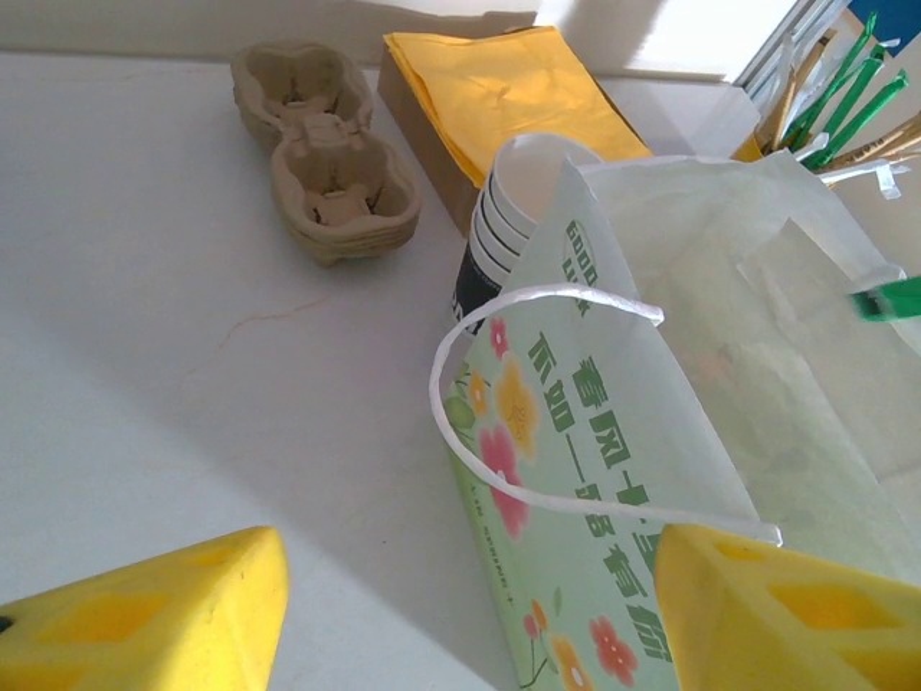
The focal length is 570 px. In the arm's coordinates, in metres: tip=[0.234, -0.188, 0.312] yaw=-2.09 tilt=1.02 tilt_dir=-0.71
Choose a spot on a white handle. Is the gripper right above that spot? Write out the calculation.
White handle: at (619, 510)
Spot straight below the gripper: (327, 650)
Offset right in the image ~ 0.070 m
Offset up in the image ~ 0.030 m
Image right, in the arm's axes = (cos(yaw), sin(yaw)) = (cos(-2.09), sin(-2.09)) = (-0.496, -0.868)
Image up, in the arm's axes = (-sin(yaw), cos(yaw)) = (0.868, -0.496)
Move = offset right * image right + offset up * image up = 0.070 * (-0.496, -0.868) + 0.030 * (0.868, -0.496) = (-0.009, -0.076) m
Goal = tip + move = (0.234, -0.188) + (-0.009, -0.076) = (0.225, -0.264) m
Distance to move = sqrt((-0.009)**2 + (-0.076)**2) = 0.077 m
Lined up (within 0.02 m)? 0.077 >= 0.02, so no
